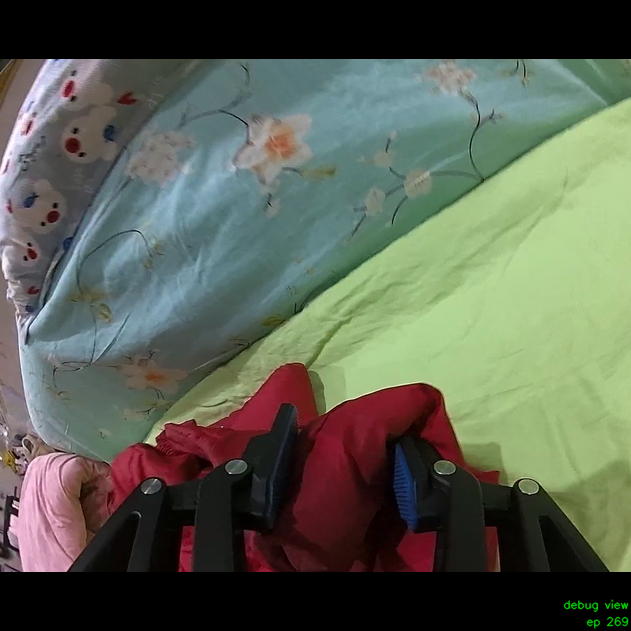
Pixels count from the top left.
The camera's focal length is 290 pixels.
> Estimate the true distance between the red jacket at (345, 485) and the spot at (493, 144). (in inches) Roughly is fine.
11
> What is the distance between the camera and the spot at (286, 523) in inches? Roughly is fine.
3
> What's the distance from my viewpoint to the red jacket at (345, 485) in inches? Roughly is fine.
3
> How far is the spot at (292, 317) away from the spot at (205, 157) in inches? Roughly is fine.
7
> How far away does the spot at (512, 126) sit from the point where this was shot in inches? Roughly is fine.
7
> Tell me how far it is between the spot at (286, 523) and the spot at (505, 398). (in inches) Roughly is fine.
6
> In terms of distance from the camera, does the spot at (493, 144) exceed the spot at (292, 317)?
no
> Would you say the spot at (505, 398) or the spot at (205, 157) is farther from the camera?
spot at (205, 157)
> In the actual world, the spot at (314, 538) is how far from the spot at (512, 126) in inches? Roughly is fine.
13
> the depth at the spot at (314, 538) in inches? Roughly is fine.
3
